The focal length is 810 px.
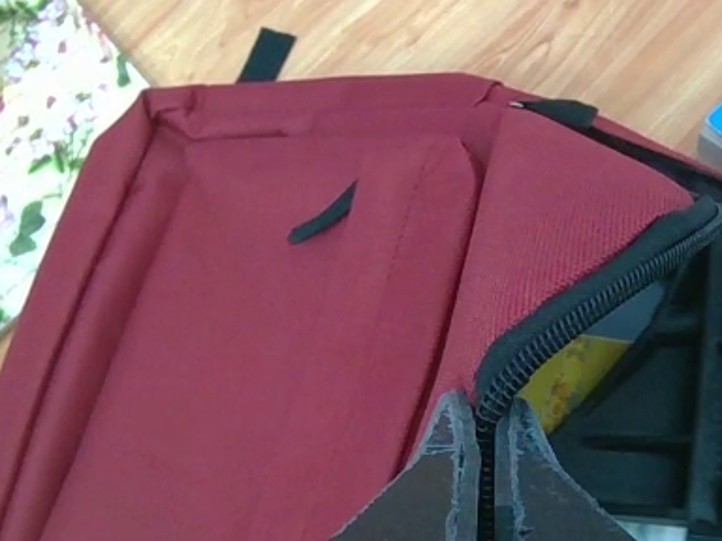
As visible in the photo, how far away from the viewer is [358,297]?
0.406 m

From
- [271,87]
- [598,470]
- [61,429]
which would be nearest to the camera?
[598,470]

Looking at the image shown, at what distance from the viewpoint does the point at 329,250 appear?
425mm

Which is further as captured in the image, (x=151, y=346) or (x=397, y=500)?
(x=151, y=346)

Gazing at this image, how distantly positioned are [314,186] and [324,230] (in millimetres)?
25

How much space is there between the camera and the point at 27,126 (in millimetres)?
567

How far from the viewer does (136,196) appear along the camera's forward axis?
0.450m

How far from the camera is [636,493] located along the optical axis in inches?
9.02

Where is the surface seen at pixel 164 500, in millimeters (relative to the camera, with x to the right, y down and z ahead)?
(-92, 111, 403)

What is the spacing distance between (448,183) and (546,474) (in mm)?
316

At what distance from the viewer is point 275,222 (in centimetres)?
44.1

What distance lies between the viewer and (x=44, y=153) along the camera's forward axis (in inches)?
21.86

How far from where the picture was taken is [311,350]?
1.345ft

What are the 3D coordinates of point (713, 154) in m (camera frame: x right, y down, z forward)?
(0.182, -0.060, 0.400)

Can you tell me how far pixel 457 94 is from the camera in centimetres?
42.4

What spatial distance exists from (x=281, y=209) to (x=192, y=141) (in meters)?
0.067

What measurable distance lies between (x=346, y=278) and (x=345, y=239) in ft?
0.071

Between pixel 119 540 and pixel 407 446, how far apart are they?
0.479 feet

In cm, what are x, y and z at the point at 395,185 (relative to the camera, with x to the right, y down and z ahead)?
(1.9, -4.3, 41.9)

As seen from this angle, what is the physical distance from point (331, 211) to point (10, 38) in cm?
30.6

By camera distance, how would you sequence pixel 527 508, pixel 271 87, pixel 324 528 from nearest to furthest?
pixel 527 508
pixel 324 528
pixel 271 87

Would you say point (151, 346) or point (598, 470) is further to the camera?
point (151, 346)
